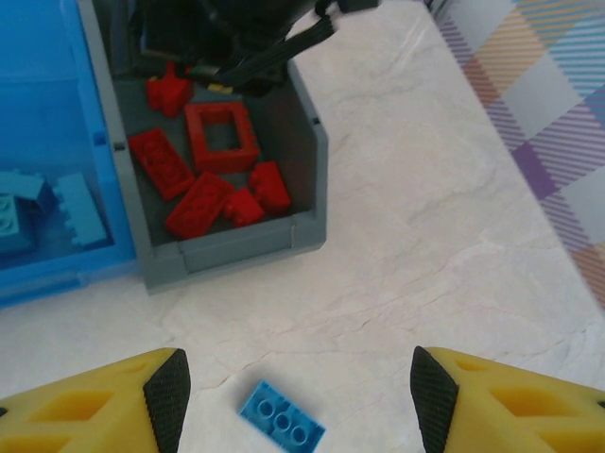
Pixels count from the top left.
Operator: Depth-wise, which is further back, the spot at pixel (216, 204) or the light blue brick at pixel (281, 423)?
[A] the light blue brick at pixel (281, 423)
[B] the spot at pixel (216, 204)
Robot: [B]
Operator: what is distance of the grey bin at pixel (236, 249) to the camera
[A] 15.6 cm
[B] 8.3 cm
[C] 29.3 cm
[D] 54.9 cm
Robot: [C]
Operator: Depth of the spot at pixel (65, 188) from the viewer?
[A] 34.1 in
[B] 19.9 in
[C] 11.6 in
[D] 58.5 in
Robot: [C]
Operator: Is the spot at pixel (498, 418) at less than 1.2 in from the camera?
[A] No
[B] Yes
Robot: [A]
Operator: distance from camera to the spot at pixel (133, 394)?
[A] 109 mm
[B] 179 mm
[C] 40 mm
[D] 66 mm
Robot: [D]
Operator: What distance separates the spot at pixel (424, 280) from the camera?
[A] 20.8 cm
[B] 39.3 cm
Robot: [B]
